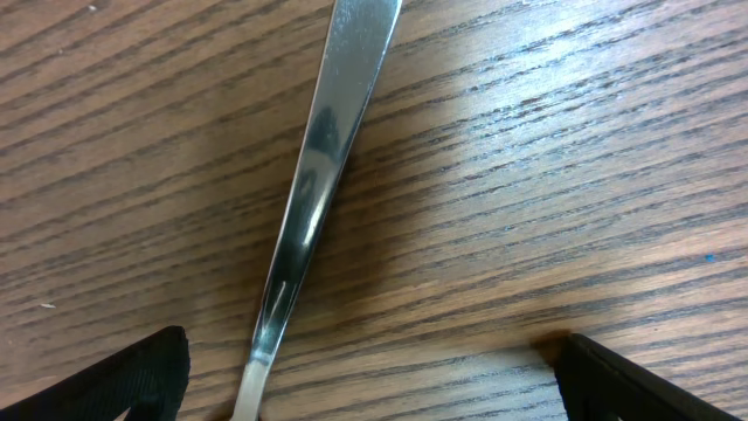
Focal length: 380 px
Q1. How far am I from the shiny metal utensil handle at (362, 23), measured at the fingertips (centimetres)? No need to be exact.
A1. approx 8 cm

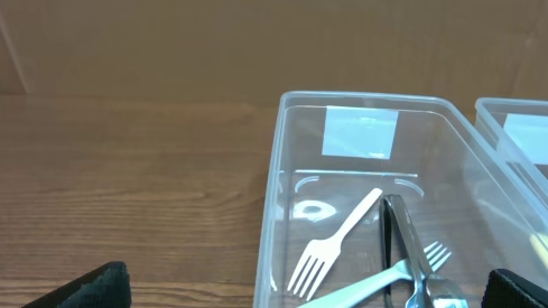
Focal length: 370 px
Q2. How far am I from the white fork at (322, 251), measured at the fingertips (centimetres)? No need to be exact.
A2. approx 22 cm

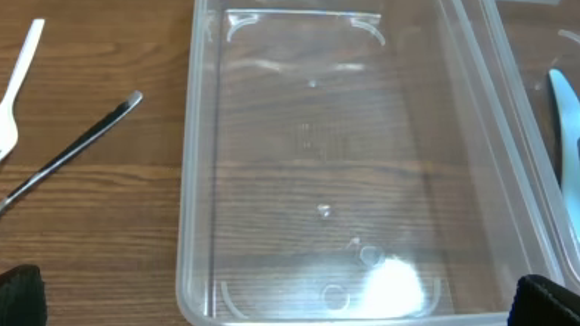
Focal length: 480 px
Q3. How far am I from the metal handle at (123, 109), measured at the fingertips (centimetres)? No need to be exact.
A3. approx 31 cm

